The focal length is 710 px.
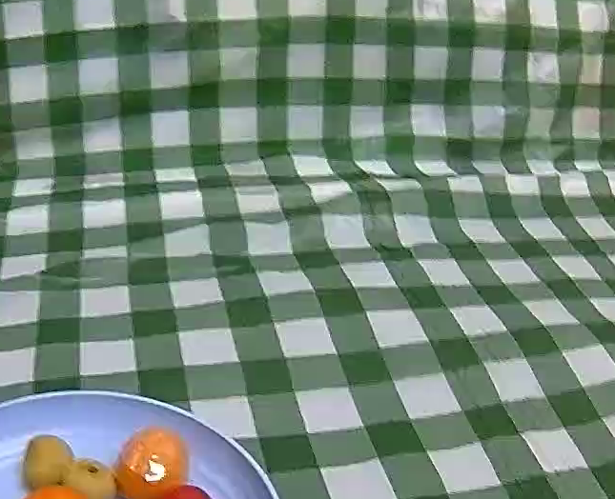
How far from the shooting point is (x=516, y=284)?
52.4 cm

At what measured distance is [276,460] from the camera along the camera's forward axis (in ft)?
1.199

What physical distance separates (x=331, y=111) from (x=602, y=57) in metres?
0.302

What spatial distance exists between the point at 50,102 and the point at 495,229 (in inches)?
15.66

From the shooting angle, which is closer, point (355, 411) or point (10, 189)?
point (355, 411)

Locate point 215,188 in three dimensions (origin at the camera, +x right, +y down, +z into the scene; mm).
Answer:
(-75, -52, 592)

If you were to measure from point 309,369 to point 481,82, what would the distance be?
388 mm

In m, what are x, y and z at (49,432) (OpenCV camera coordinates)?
(-0.136, 0.095, 0.350)

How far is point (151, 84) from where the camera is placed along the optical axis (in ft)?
2.002

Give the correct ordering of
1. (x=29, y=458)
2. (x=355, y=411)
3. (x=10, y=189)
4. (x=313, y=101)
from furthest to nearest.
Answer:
(x=313, y=101), (x=10, y=189), (x=355, y=411), (x=29, y=458)

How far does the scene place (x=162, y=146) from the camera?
0.638 meters

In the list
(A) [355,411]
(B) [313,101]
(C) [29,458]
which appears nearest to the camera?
(C) [29,458]

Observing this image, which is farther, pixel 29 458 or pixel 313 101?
pixel 313 101

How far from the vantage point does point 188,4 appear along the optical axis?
0.598 m

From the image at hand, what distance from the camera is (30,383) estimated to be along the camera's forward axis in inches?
15.41

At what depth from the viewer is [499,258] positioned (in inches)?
21.87

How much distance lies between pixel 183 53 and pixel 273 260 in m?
0.218

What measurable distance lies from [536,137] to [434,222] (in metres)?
0.204

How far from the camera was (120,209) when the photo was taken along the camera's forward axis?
21.98 inches

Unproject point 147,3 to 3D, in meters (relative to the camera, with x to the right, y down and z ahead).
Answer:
(-0.133, -0.219, 0.589)

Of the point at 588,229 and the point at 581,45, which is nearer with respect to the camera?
the point at 588,229

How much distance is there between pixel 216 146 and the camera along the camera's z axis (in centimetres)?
65.0

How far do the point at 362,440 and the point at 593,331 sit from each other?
7.85 inches
